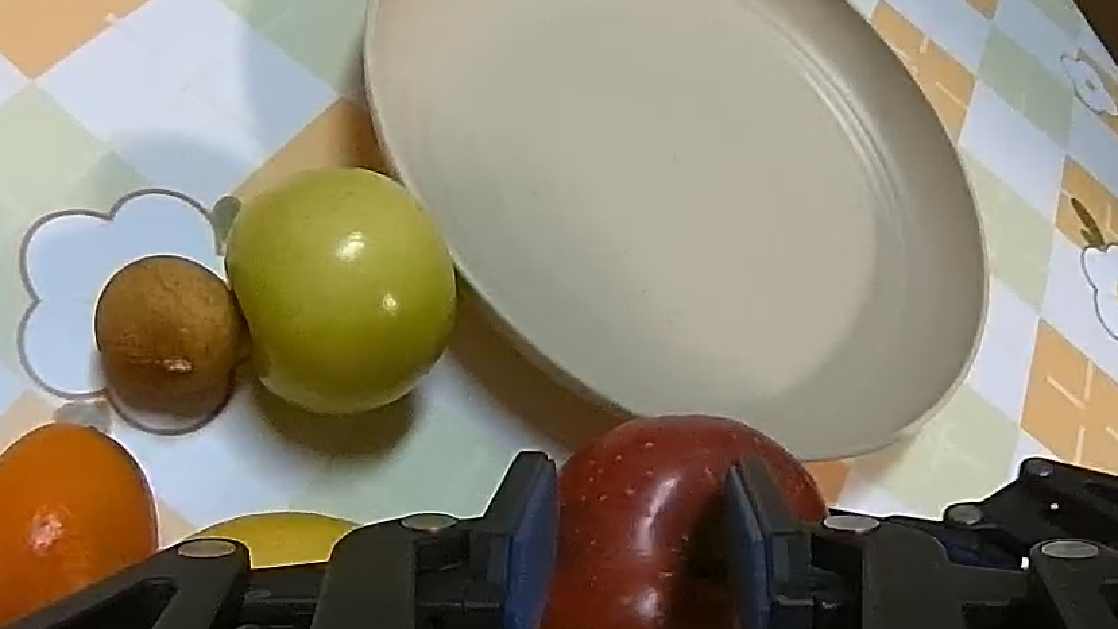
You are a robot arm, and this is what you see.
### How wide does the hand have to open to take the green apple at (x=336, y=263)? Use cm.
4.0

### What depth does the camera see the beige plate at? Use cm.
28.4

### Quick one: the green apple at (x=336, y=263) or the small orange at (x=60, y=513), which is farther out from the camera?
green apple

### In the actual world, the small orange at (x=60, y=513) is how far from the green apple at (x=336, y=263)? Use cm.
6.6

